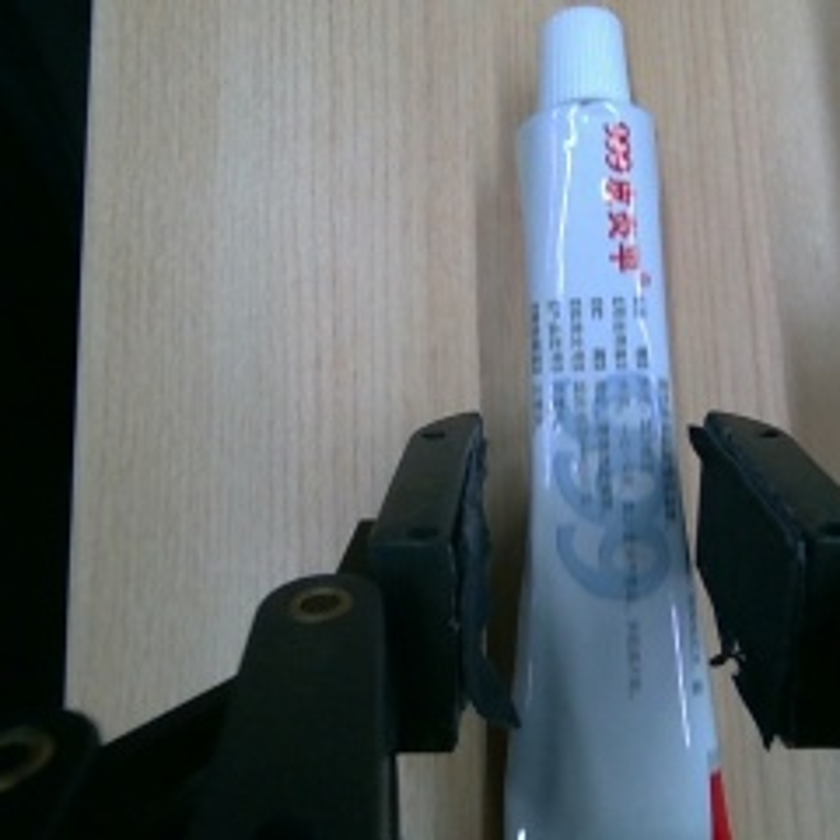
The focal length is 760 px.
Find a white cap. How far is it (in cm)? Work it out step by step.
Pixel: (586, 75)
Edges: (540, 57), (624, 57)
Apparent size = 624 - 540 = 84 px
Real size ~ 1.2 cm
Distance = focal length * real size / apparent size = 760 * 1.2 / 84 = 10.9 cm
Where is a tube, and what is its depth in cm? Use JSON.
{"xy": [610, 764], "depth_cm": 10.4}
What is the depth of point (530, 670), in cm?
10.6
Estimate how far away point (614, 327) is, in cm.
10.6
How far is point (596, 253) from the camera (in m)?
0.107
